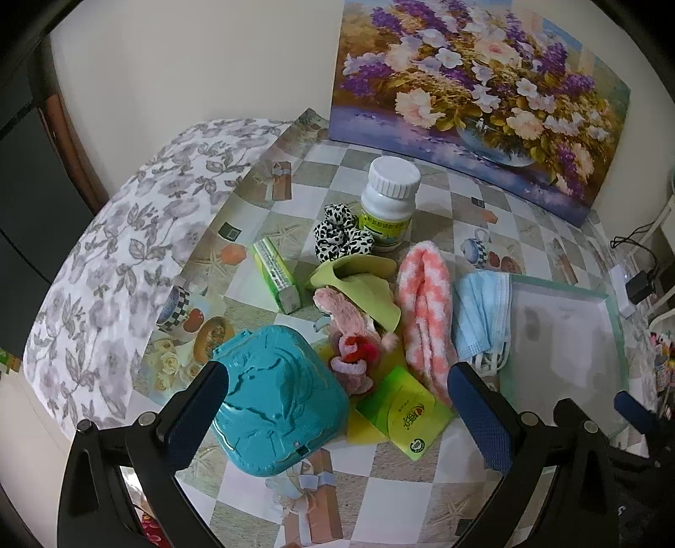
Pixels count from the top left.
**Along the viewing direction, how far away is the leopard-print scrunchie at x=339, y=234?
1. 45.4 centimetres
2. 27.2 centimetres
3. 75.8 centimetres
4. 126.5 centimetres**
2

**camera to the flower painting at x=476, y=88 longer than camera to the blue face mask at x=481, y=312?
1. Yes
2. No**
1

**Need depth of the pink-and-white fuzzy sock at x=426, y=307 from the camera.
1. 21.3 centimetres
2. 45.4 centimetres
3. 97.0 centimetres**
1

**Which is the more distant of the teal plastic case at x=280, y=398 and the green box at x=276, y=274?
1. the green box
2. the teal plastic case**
1

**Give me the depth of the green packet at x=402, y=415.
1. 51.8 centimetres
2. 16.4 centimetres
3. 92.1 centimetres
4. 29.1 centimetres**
2

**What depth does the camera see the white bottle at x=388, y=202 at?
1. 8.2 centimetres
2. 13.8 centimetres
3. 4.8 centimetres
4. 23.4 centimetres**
4

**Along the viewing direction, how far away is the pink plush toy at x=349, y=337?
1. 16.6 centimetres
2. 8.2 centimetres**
1

